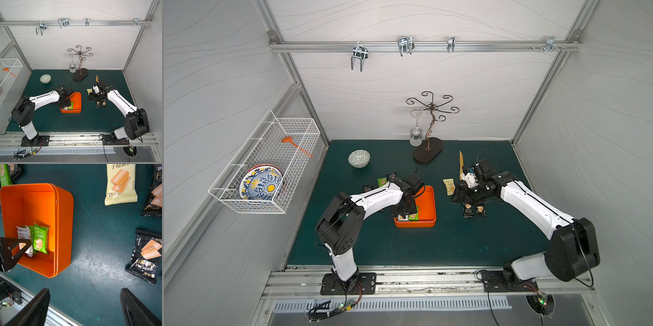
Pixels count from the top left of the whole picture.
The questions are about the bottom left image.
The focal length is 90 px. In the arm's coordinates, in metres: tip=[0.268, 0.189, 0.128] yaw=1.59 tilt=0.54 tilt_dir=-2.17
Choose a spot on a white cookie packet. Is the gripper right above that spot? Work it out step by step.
White cookie packet: pixel (23, 234)
Spot straight below the gripper: (108, 259)
Error right in the picture ≈ -0.231 m
Error up in the picture ≈ 0.048 m
Picture right, in the arm's axes = (cos(yaw), sin(yaw)) = (cos(1.59), sin(1.59)) = (-0.019, 1.000)
Picture up, in the arm's axes = (-sin(yaw), cos(yaw)) = (-1.000, -0.019)
Move = error right * picture right + error up * picture up = -0.231 * (-0.019, 1.000) + 0.048 * (-1.000, -0.019) = (-0.044, -0.232) m
New position = tip + move = (0.268, 0.189) + (-0.044, -0.232) = (0.224, -0.043) m
Length of the move = sqrt((-0.044)^2 + (-0.232)^2) = 0.236 m
Lined up (within 0.02 m)? 0.236 >= 0.02, so no
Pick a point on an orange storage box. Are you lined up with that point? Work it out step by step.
Orange storage box: pixel (40, 205)
Spot straight below the gripper: (108, 259)
Error right in the picture ≈ -0.196 m
Error up in the picture ≈ 0.123 m
Picture right, in the arm's axes = (cos(yaw), sin(yaw)) = (cos(1.59), sin(1.59)) = (-0.019, 1.000)
Picture up, in the arm's axes = (-sin(yaw), cos(yaw)) = (-1.000, -0.019)
Move = error right * picture right + error up * picture up = -0.196 * (-0.019, 1.000) + 0.123 * (-1.000, -0.019) = (-0.119, -0.198) m
New position = tip + move = (0.268, 0.189) + (-0.119, -0.198) = (0.149, -0.009) m
Length of the move = sqrt((-0.119)^2 + (-0.198)^2) = 0.231 m
Lined up (within 0.02 m)? 0.231 >= 0.02, so no
